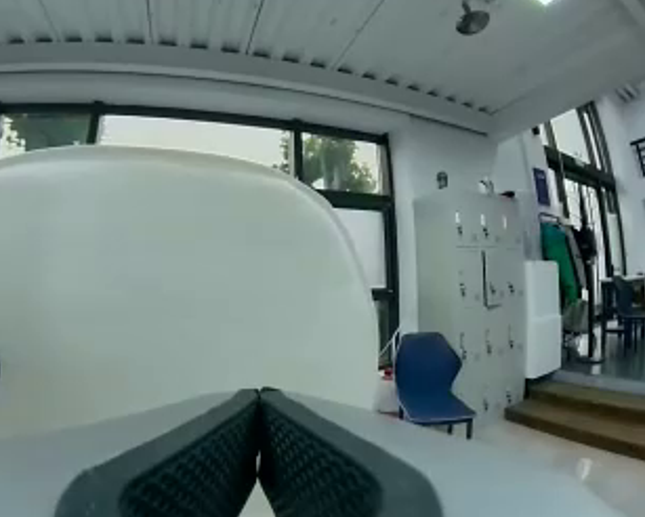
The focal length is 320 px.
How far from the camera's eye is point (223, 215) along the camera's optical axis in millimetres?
251

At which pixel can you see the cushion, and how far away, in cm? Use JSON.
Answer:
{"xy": [137, 295], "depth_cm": 20.9}

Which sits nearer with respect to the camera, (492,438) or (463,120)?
(492,438)

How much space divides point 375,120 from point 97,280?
2952mm

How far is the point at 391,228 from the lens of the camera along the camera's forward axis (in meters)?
2.930

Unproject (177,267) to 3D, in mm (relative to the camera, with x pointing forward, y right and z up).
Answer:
(226, -110, -8)

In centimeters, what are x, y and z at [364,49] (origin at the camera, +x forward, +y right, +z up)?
(215.0, 36.8, 157.1)

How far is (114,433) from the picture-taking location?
2.56 inches

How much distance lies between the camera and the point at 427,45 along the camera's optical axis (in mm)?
2121

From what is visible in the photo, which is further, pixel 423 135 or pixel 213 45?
pixel 423 135

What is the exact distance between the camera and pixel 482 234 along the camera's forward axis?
243.2 centimetres

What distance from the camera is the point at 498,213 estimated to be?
2.549m

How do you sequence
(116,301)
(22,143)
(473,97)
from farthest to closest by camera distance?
(473,97), (22,143), (116,301)

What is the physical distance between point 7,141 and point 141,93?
1193 millimetres

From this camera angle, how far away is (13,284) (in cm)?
15.9

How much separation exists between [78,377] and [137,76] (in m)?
2.462

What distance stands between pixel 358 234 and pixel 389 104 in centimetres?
118.7

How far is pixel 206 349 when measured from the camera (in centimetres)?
23.2
